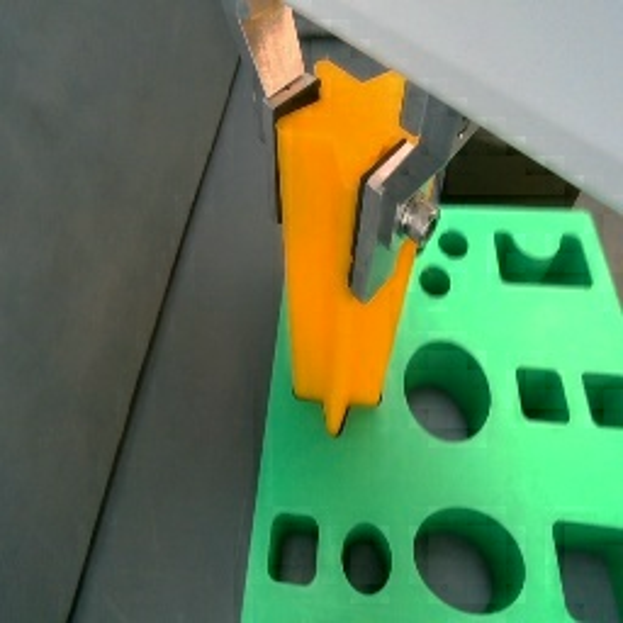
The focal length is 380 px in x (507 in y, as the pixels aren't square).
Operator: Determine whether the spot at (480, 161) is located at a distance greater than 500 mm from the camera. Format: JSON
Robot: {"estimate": false}
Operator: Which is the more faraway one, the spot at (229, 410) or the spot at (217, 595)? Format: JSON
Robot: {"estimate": "spot at (229, 410)"}
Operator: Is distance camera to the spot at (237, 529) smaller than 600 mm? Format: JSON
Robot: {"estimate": true}
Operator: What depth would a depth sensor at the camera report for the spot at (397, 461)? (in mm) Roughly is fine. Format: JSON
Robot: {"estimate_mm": 227}
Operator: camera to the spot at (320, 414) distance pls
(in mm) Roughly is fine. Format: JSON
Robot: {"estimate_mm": 243}
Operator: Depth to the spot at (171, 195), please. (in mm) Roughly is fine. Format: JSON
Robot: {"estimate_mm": 378}
